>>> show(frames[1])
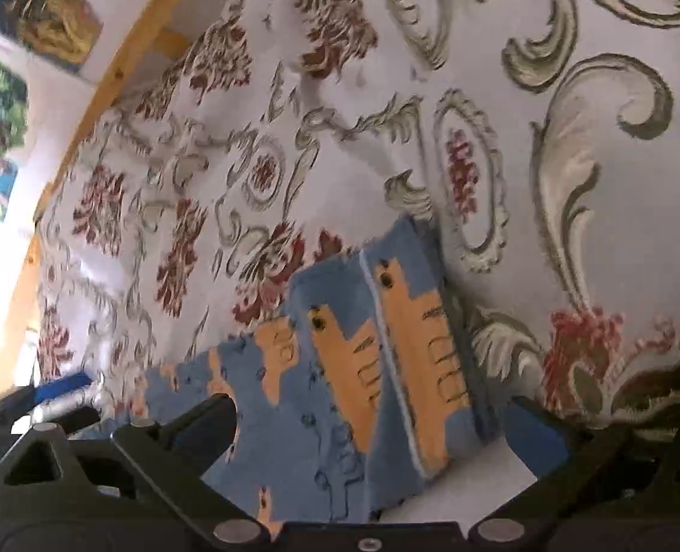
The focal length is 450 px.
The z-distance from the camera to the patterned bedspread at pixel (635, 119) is 0.092 m.
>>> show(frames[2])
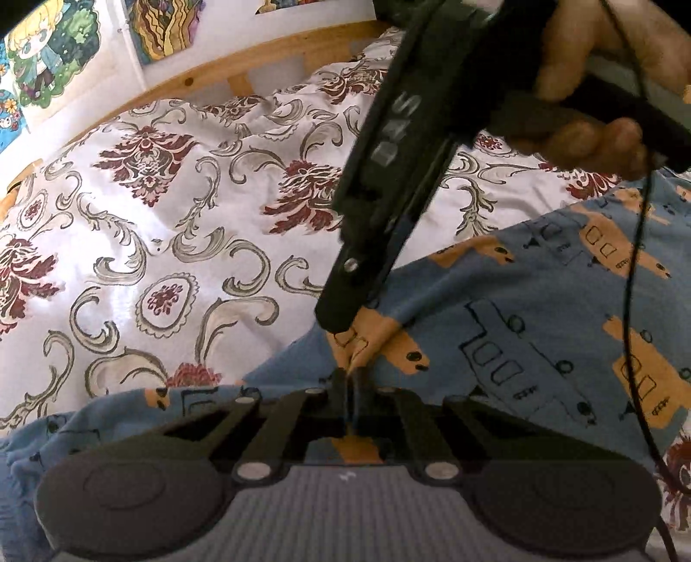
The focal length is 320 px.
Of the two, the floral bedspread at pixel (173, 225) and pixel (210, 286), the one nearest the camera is pixel (210, 286).
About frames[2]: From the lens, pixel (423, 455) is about 0.063 m away.
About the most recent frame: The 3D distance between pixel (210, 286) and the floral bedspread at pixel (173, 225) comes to 0.151 m.
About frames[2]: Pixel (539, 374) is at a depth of 0.142 m.
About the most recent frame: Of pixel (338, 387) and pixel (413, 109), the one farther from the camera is pixel (338, 387).
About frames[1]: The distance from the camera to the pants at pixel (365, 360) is 0.229 m.
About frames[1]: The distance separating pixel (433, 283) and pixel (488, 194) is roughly 0.062 m.
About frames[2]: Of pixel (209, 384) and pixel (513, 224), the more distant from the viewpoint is pixel (513, 224).
